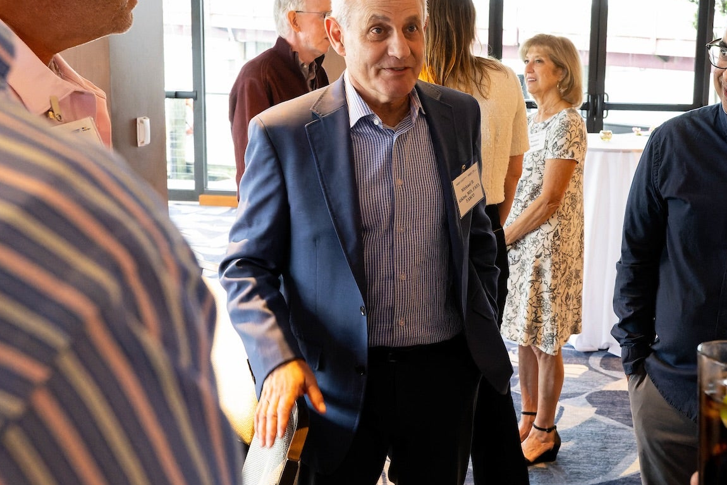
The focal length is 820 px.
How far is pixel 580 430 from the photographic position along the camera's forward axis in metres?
4.04

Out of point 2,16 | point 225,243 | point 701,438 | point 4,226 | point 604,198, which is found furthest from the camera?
point 225,243

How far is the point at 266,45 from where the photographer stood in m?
9.82

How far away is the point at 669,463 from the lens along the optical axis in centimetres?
227

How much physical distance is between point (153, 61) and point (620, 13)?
6.25 meters

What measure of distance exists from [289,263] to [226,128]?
333 inches

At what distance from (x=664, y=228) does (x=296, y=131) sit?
1.06 metres

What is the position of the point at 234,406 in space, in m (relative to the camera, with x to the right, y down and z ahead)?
(-0.31, 0.39, 2.08)

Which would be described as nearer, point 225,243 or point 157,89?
point 157,89

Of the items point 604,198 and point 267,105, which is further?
point 604,198

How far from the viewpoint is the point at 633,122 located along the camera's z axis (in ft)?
29.4

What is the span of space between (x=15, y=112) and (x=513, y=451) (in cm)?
284

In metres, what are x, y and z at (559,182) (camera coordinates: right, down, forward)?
(0.89, -0.27, 3.64)

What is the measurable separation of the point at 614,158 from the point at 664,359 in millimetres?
2996

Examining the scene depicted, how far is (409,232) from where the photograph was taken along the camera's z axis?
2.09 metres

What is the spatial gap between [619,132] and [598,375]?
500 centimetres

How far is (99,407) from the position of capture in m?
0.36

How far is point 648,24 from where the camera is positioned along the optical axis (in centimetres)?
880

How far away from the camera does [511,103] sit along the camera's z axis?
3338 millimetres

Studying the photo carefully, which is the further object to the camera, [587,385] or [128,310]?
[587,385]

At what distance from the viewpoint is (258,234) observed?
206cm

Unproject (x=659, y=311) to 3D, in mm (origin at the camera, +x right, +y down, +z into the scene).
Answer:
(834, 192, 2271)

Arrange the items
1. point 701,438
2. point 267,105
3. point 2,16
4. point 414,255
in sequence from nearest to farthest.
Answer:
point 701,438 < point 2,16 < point 414,255 < point 267,105
